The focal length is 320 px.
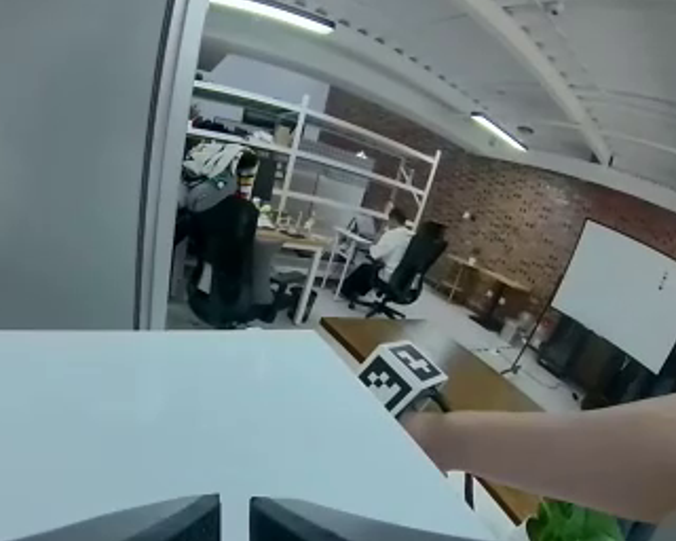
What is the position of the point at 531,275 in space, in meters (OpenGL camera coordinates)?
(2.550, -0.003, -4.205)

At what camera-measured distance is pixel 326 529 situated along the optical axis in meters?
0.069

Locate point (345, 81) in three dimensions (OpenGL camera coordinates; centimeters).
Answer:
(16.6, 208.5, -346.6)

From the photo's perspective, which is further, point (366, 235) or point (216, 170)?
point (366, 235)

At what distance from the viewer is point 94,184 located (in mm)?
395

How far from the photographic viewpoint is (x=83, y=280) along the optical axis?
409mm

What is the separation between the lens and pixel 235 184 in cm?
134.4

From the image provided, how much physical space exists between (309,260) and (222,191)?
131.7 centimetres

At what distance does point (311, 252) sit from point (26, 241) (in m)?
2.232

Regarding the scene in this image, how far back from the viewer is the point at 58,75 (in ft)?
1.043

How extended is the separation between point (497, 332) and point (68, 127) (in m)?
4.645

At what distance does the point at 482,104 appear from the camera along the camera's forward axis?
13.270ft

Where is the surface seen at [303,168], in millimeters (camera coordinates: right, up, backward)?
(-336, 1090, -3401)

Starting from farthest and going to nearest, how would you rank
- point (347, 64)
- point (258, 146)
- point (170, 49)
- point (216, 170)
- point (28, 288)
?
1. point (347, 64)
2. point (258, 146)
3. point (216, 170)
4. point (170, 49)
5. point (28, 288)

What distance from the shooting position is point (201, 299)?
1564mm

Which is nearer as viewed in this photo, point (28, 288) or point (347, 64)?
point (28, 288)

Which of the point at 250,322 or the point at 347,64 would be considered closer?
the point at 250,322

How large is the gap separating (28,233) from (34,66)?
251 mm

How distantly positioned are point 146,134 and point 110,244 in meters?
0.188

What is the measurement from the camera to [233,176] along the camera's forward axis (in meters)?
1.324

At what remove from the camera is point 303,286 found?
8.113ft

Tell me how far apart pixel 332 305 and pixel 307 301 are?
0.680 m

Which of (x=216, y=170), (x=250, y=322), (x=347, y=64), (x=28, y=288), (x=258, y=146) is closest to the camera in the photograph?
(x=28, y=288)
